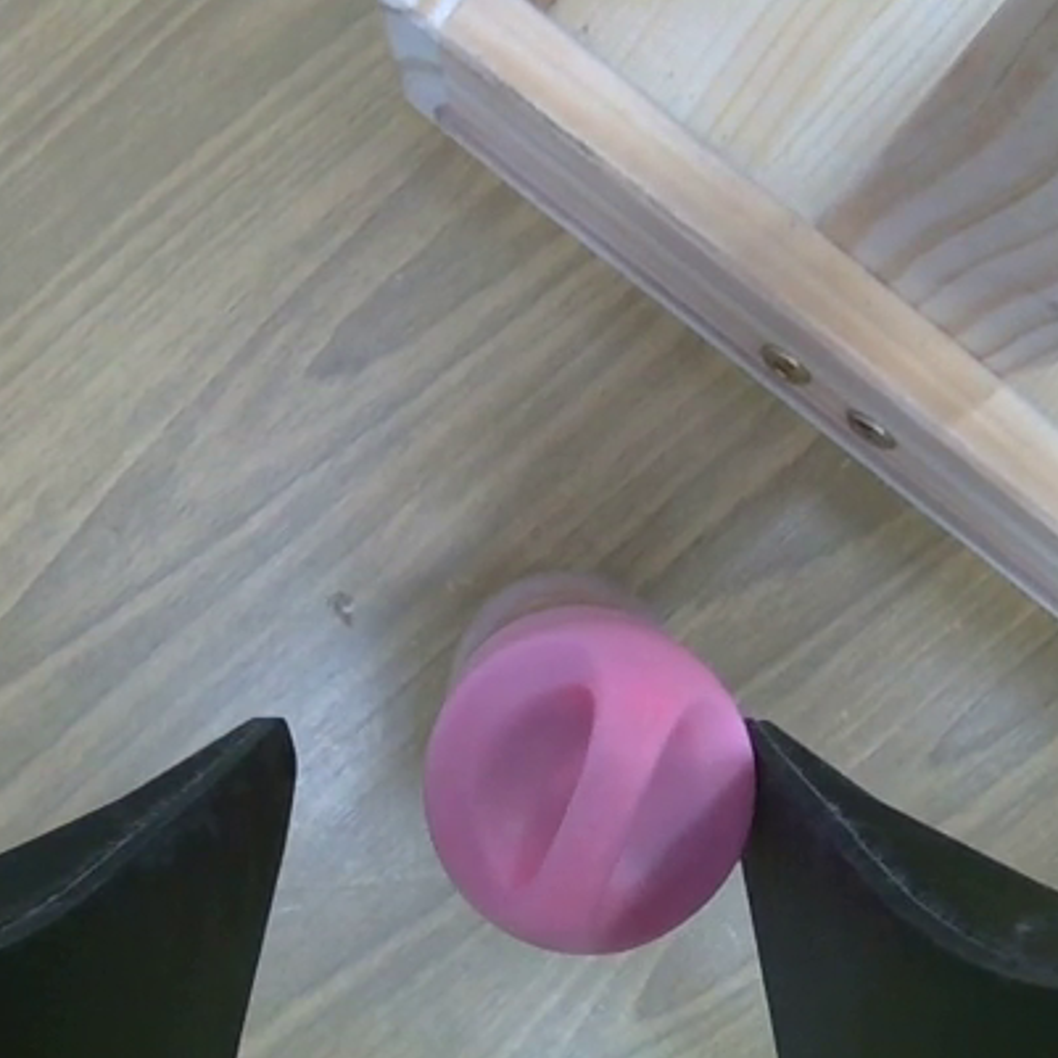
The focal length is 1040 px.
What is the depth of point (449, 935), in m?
0.254
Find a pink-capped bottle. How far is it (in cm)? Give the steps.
Location: (592, 824)
Opposite edges: (455, 675), (716, 890)
Apparent span = √((716 - 455)² + (890 - 675)²) = 338 px
Physical span ≈ 4.3 cm
Distance from the camera = focal length · physical span / apparent span = 1040 · 4.3 / 338 = 13.2 cm
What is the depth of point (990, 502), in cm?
21.0
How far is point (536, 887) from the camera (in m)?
0.127
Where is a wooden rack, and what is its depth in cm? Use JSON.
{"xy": [864, 415], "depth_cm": 21.5}
